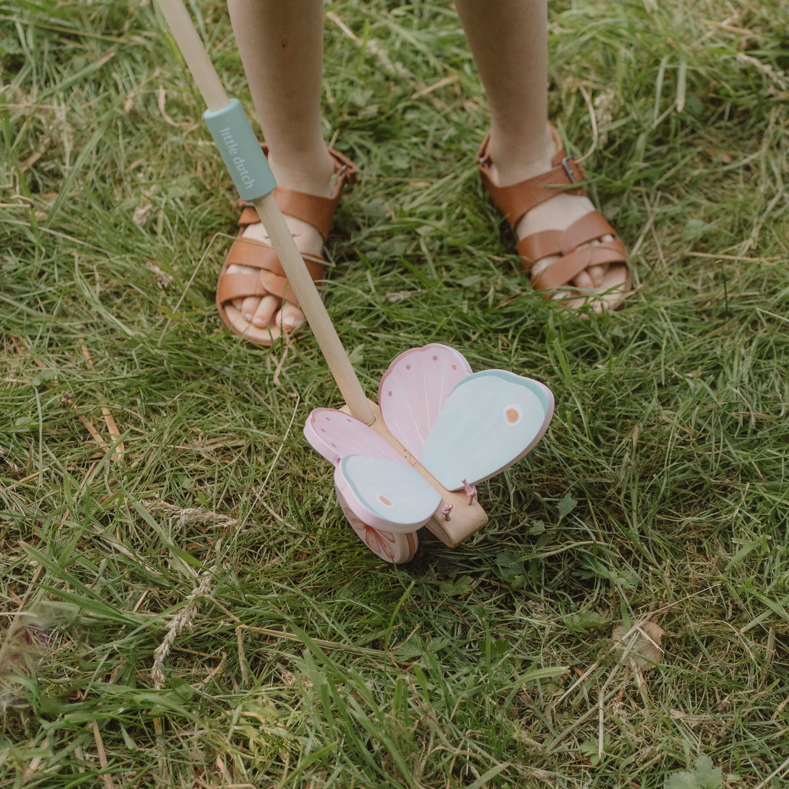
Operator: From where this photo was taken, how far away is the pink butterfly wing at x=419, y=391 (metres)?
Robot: Seen from the camera, the pink butterfly wing at x=419, y=391 lies at a depth of 0.877 m.
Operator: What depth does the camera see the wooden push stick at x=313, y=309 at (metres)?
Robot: In camera coordinates, the wooden push stick at x=313, y=309 has a depth of 0.819 m.
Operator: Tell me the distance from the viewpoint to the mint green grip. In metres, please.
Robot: Measured from the camera, the mint green grip is 0.756 m away.
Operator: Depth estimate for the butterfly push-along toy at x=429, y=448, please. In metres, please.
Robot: The butterfly push-along toy at x=429, y=448 lies at roughly 0.849 m from the camera.
